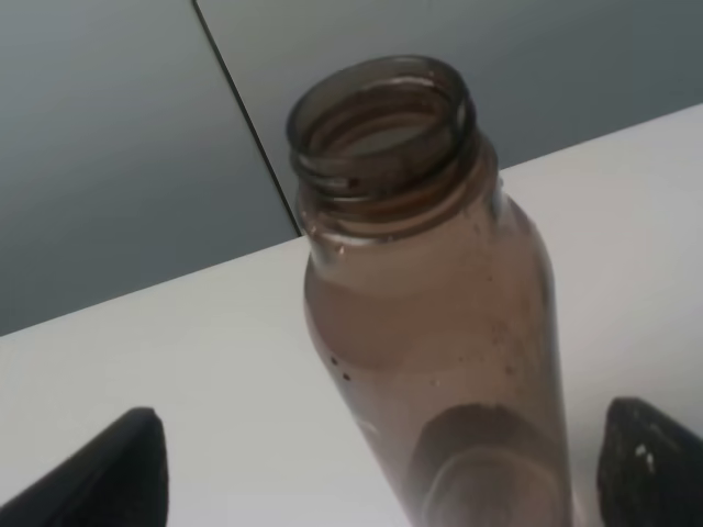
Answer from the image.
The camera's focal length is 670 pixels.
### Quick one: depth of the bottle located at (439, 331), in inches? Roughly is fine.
It's 6 in away.

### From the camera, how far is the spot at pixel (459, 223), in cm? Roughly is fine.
Depth: 14 cm.

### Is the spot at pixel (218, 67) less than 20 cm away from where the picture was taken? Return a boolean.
False

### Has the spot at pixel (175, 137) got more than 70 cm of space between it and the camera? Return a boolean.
False

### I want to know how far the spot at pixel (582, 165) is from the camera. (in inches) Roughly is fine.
Approximately 16 in.

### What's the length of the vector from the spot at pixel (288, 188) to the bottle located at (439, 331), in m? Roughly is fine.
~0.46 m

